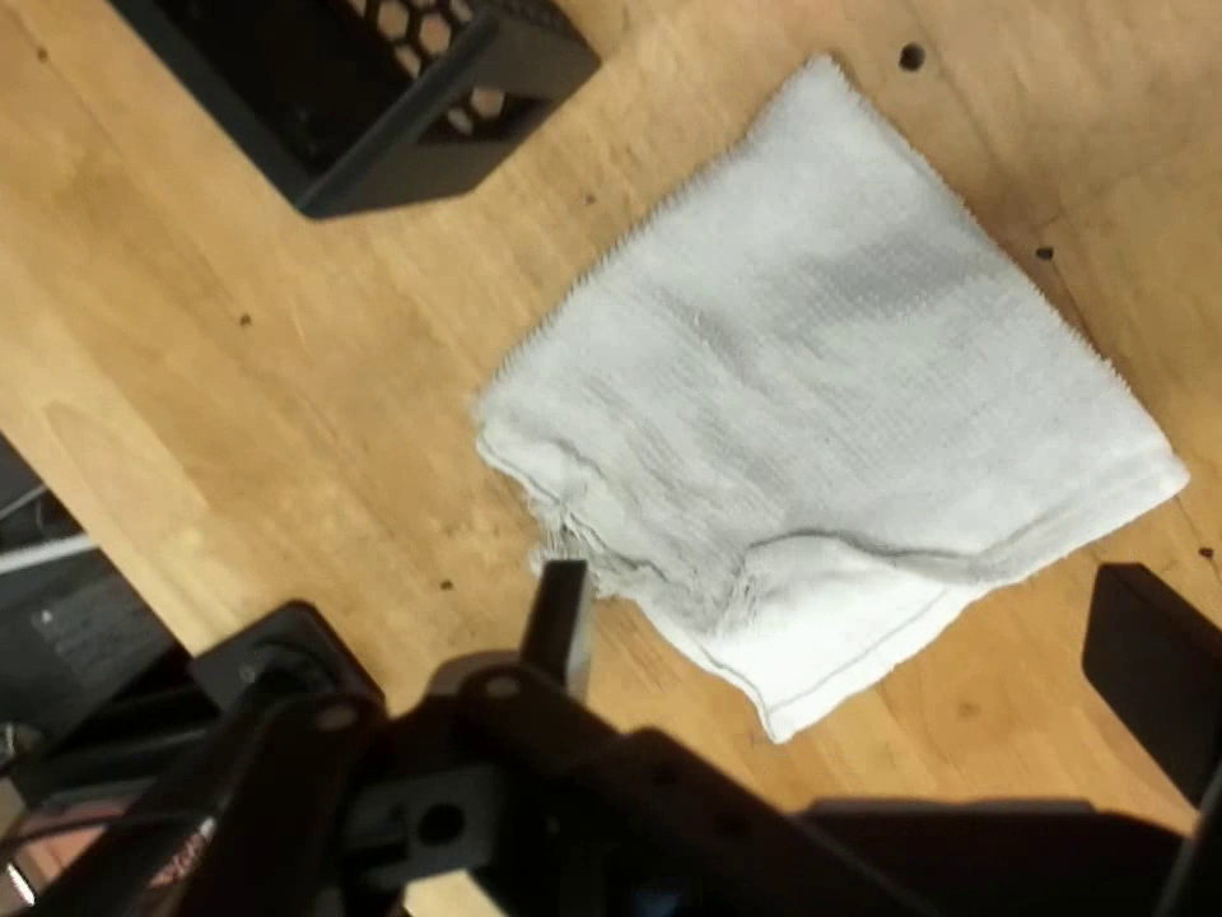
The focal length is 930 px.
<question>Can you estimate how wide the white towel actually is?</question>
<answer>About 8.1 inches</answer>
